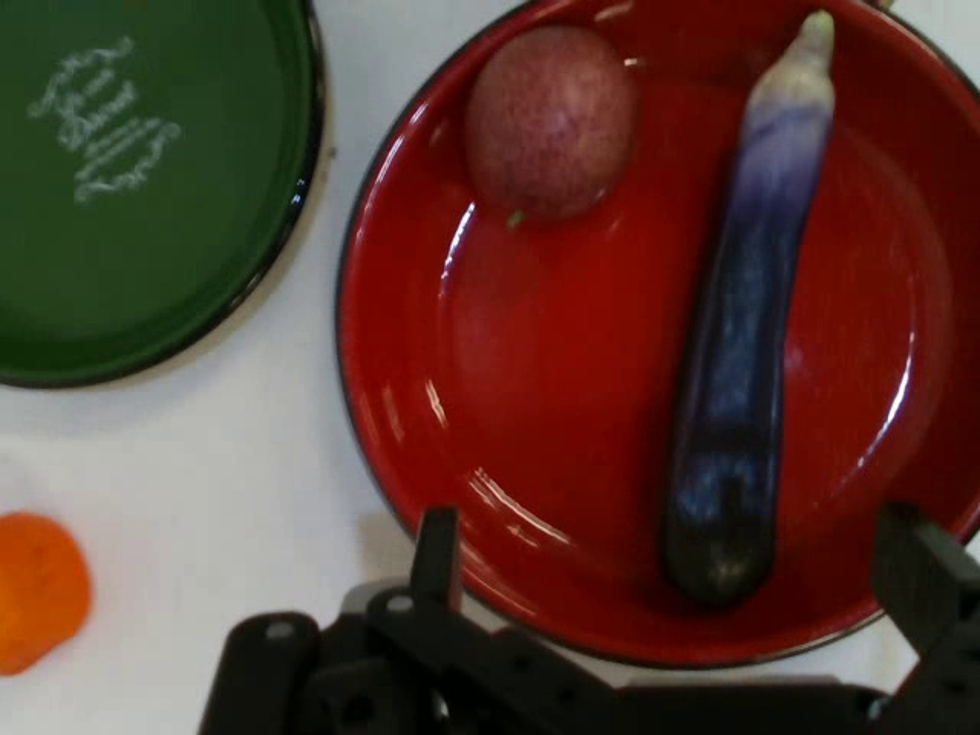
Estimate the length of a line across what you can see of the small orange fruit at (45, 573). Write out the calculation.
Physical span ≈ 5.6 cm
Endpoints: (45, 516), (45, 654)
Apparent span = 654 - 516 = 138 px
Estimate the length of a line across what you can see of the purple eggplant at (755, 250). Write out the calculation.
Physical span ≈ 19.1 cm
Endpoints: (708, 605), (781, 57)
Apparent span = sqrt((781 - 708)^2 + (605 - 57)^2) = 553 px
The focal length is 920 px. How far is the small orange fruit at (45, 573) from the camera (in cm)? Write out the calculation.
Depth = focal length * physical span / apparent span = 920 * 5.6 / 138 = 37.3 cm
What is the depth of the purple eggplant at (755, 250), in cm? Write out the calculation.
Depth = focal length * physical span / apparent span = 920 * 19.1 / 553 = 31.8 cm
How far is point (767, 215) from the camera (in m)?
0.32
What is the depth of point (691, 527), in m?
0.32
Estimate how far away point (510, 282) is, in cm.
36.6
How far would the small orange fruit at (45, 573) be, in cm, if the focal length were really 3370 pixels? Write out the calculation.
Depth = focal length * physical span / apparent span = 3370 * 5.6 / 138 = 136.8 cm
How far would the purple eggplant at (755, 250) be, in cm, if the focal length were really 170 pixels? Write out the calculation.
Depth = focal length * physical span / apparent span = 170 * 19.1 / 553 = 5.9 cm
